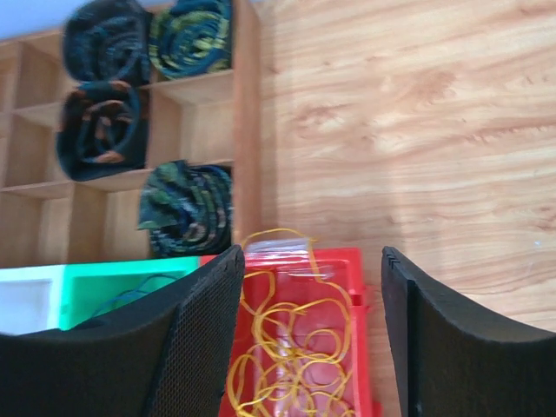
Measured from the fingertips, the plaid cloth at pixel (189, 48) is 29.9 centimetres away.
